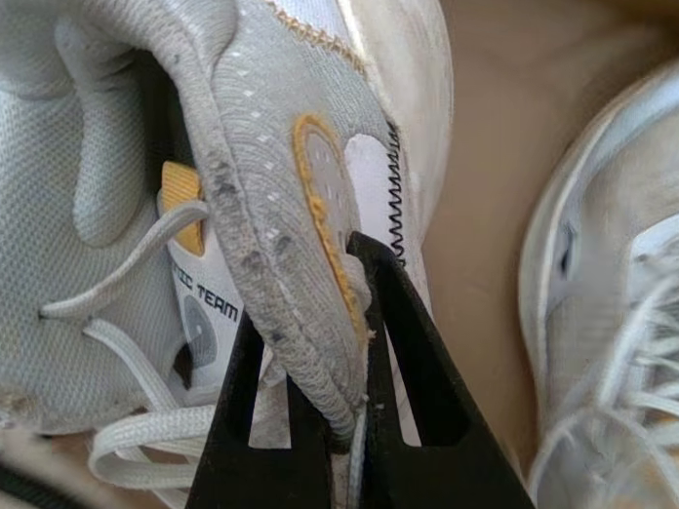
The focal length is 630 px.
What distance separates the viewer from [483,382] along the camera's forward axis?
34.6 centimetres

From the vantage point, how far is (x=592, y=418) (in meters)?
0.244

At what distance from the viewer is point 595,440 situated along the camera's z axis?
24.0 centimetres

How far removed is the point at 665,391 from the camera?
9.27 inches

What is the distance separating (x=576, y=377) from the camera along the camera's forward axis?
27.0 cm

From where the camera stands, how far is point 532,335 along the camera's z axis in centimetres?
30.4

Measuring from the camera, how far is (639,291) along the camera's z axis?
259mm

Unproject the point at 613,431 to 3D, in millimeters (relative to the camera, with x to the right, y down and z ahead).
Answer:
(98, 65, 236)

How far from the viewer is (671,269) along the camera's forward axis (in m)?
0.257

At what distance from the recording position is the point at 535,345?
0.302 metres
